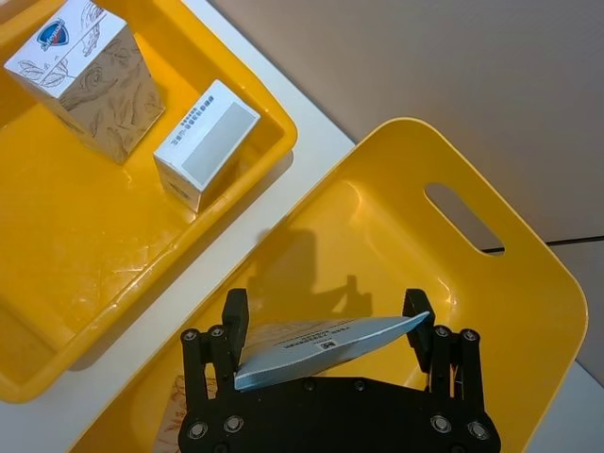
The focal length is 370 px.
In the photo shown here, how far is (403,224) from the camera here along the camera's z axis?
13.56 inches

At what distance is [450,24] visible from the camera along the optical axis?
0.672ft

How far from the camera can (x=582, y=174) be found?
220 millimetres

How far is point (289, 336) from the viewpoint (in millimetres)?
159

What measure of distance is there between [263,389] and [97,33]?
0.689 ft

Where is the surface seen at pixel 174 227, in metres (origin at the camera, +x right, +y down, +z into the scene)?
(-0.105, 0.001, 0.301)

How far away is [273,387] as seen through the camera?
0.394 ft

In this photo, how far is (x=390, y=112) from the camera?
0.294 meters

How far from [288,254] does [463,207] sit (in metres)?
0.153

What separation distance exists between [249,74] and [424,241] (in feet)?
0.688

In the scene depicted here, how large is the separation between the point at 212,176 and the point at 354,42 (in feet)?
0.472

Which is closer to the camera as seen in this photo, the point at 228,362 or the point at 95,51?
the point at 228,362

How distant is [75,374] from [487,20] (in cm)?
35.3

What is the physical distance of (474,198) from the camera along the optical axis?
0.858 ft

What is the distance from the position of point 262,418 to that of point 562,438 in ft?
1.373

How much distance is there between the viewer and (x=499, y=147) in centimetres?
24.7

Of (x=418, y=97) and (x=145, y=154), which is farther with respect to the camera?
(x=145, y=154)

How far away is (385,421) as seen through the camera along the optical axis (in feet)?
0.356

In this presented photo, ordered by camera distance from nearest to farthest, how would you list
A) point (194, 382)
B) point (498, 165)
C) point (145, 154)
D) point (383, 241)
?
point (194, 382) → point (498, 165) → point (145, 154) → point (383, 241)

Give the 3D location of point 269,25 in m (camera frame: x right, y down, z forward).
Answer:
(-0.029, -0.171, 0.312)

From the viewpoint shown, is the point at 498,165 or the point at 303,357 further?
the point at 498,165

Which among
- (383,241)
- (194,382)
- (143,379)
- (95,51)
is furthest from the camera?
(383,241)

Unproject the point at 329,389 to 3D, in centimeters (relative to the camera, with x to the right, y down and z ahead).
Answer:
(0.8, 5.2, 11.9)
